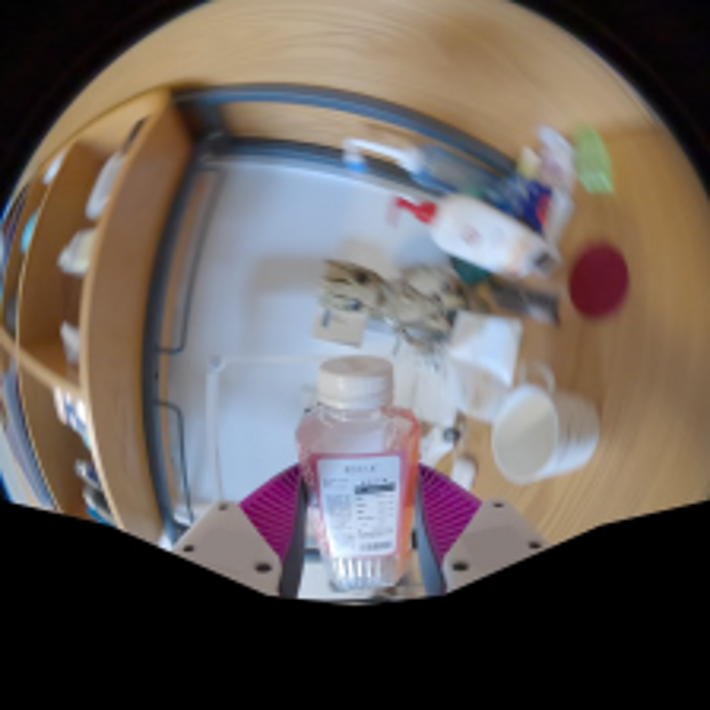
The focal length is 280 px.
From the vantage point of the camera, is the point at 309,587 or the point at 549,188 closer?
the point at 549,188

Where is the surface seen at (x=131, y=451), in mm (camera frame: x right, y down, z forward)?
(-344, 150, 295)

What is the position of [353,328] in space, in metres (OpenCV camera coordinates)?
(-0.004, -0.042, 0.449)

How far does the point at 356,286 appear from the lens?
1.084ft

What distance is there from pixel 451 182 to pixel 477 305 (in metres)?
0.185

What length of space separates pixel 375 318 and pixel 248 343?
23.2 cm

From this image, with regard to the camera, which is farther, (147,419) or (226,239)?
(226,239)

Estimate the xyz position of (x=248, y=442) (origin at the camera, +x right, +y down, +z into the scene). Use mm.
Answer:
(-211, 174, 501)

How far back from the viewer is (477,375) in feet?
1.040

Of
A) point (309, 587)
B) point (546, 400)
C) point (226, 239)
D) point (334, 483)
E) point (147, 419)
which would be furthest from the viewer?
point (309, 587)

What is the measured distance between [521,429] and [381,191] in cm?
46.5

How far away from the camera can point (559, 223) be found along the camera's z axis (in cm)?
22.2

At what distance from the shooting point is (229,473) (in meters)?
0.506

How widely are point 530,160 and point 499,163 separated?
52 millimetres

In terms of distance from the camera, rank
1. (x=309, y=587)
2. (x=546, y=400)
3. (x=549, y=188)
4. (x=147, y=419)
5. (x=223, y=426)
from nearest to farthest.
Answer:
(x=546, y=400)
(x=549, y=188)
(x=147, y=419)
(x=223, y=426)
(x=309, y=587)

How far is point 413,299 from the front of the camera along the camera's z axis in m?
0.366

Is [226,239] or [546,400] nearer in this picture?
[546,400]

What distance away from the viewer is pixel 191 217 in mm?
379

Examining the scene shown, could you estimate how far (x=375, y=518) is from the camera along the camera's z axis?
0.379 feet

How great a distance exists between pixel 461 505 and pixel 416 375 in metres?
0.433

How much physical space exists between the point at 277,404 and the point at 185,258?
32.3cm

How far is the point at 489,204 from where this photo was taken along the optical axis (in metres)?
0.344

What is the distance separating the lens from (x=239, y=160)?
0.389m
